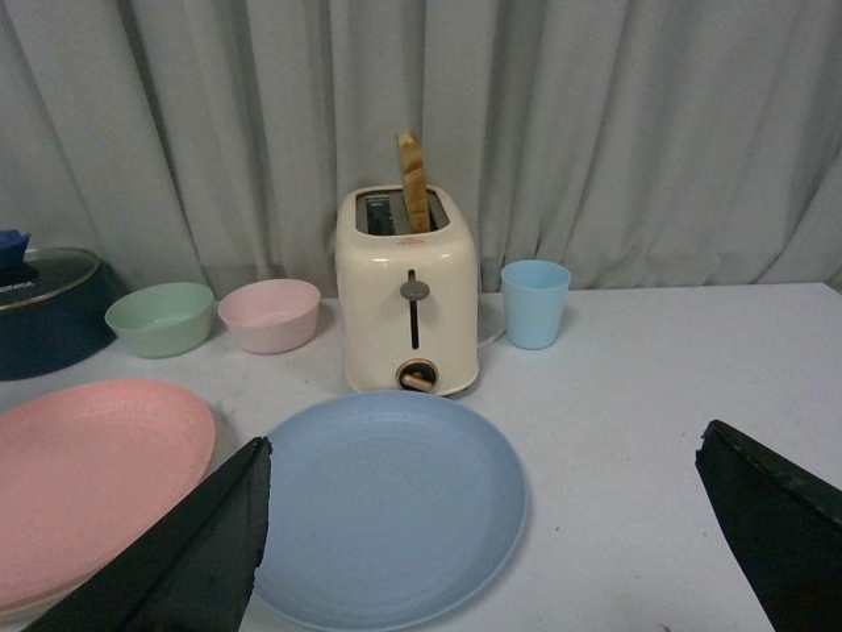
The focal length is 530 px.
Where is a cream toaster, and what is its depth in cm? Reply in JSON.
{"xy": [408, 283], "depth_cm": 44.1}
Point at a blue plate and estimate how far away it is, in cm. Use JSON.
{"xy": [399, 494], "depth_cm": 41.6}
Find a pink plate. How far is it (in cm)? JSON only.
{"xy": [100, 457], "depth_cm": 45.3}
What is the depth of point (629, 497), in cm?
41.6
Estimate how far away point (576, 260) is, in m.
0.678
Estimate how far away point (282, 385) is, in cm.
54.9
